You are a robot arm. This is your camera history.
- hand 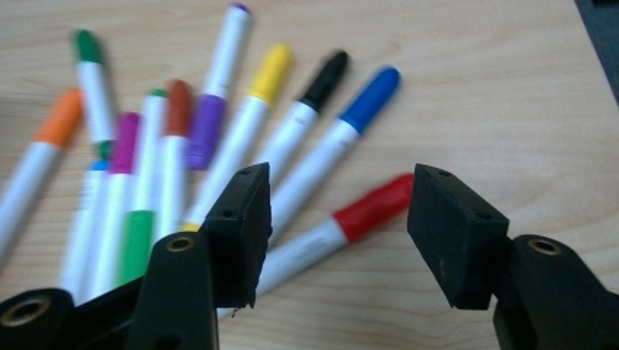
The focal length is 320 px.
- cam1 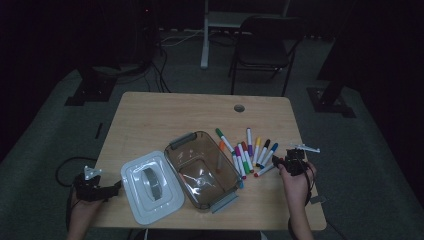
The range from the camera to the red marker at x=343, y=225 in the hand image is 148mm.
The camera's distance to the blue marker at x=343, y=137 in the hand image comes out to 169mm.
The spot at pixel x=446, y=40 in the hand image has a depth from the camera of 202mm.
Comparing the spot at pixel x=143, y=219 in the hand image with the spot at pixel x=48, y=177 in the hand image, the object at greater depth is the spot at pixel x=48, y=177 in the hand image.
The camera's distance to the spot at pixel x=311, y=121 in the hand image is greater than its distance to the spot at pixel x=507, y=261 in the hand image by 113mm.
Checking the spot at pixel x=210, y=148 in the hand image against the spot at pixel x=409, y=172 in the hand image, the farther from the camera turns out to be the spot at pixel x=210, y=148 in the hand image.
